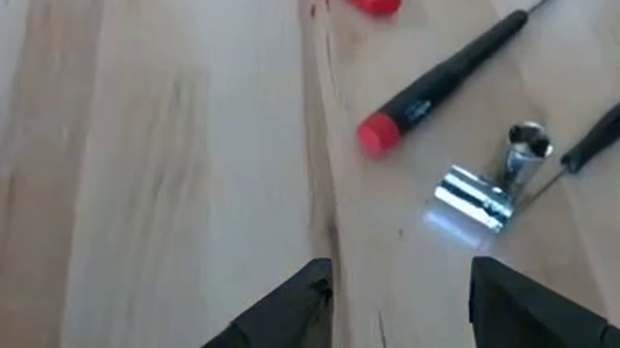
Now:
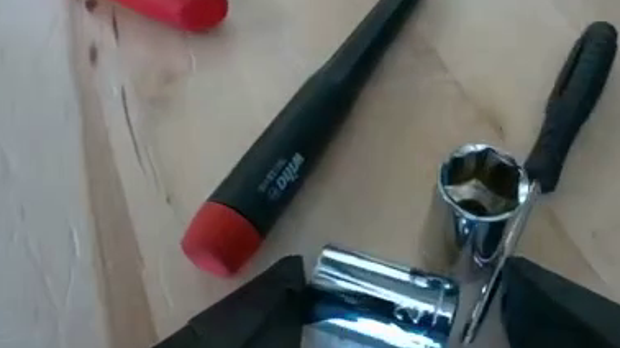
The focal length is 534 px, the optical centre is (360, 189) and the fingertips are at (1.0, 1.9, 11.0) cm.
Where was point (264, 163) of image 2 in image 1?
[410, 99]
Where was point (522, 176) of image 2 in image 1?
[551, 147]
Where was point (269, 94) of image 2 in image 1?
[411, 64]
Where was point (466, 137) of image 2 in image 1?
[524, 117]
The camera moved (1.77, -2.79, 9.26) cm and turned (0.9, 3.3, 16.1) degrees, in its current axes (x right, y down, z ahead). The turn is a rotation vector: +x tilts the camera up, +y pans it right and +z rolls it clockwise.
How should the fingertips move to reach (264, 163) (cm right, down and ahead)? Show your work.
Same point in image 1: (410, 99)
Lens distortion: small
Corrected for the turn = (410, 99) rotated by (-0.9, -3.3, -16.1) degrees = (354, 102)
Parallax in x = 354 − 264 = 90 px
Pixels from centre = 354 − 360 = -6 px
Depth = (focal length × move right − pixels from centre × move ahead) ÷ parallax = (534 × 1.77 − (-6) × 9.26) ÷ 90 = (945.18 − (-55.56)) ÷ 90 = 1000.74 ÷ 90 = 11.1 cm
Right of the camera = (x − centre x) × depth ÷ focal length = (264 − 360) × 11.1 ÷ 534 = -2.0 cm
Down from the camera = (y − centre y) × depth ÷ focal length = (163 − 189) × 11.1 ÷ 534 = -0.5 cm
Offset = (right, down, depth) − fingertips = (-2.0, -0.5, 11.1) − (1.0, 1.9, 11.0) = (-3.0, -2.4, 0.1) cm
Between the fingers? no
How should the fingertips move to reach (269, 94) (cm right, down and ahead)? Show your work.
Same point in image 1: (411, 64)
Lens distortion: small
Corrected for the turn = (411, 64) rotated by (-0.9, -3.3, -16.1) degrees = (345, 68)
Parallax in x = 345 − 269 = 76 px
Pixels from centre = 345 − 360 = -15 px
Depth = (focal length × move right − pixels from centre × move ahead) ÷ parallax = (534 × 1.77 − (-15) × 9.26) ÷ 76 = (945.18 − (-138.9)) ÷ 76 = 1084.08 ÷ 76 = 14.3 cm
Right of the camera = (x − centre x) × depth ÷ focal length = (269 − 360) × 14.3 ÷ 534 = -2.4 cm
Down from the camera = (y − centre y) × depth ÷ focal length = (94 − 189) × 14.3 ÷ 534 = -2.5 cm
Offset = (right, down, depth) − fingertips = (-2.4, -2.5, 14.3) − (1.0, 1.9, 11.0) = (-3.4, -4.4, 3.3) cm
Between the fingers? no
